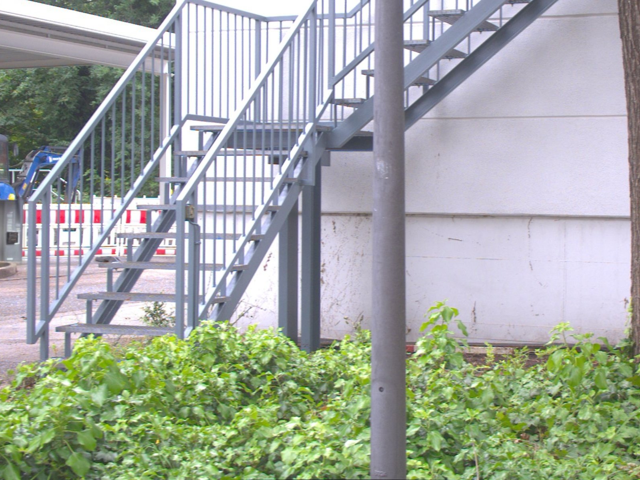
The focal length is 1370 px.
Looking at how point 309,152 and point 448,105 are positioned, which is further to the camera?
point 448,105

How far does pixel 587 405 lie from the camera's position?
593 centimetres

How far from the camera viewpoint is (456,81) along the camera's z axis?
1042 centimetres

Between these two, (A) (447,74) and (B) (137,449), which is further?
(A) (447,74)

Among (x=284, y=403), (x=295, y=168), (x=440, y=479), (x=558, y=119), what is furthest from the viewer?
(x=558, y=119)

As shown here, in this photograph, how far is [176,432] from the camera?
564 centimetres

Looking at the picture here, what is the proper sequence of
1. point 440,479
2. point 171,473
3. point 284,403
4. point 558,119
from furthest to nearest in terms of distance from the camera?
point 558,119 → point 284,403 → point 171,473 → point 440,479

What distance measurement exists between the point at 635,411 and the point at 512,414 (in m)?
0.54

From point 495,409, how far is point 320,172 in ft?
13.9

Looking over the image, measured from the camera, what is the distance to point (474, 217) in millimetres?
10746

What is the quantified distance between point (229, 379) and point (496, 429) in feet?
6.87

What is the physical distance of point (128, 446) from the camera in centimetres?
522

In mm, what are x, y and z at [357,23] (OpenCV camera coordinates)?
(299, -1725, 11011)

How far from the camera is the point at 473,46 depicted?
34.9ft

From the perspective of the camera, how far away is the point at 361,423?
5.85 metres

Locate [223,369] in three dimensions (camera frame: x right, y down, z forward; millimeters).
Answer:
(-484, 639, 6851)

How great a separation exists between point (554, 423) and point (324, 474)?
4.58 feet

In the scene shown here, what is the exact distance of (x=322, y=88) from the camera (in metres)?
11.1

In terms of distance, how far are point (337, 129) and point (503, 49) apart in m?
1.56

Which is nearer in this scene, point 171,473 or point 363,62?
point 171,473

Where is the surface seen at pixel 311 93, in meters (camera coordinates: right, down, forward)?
(-0.07, -1.19, 11.21)

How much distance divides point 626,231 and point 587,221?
1.02ft

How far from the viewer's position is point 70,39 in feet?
95.6
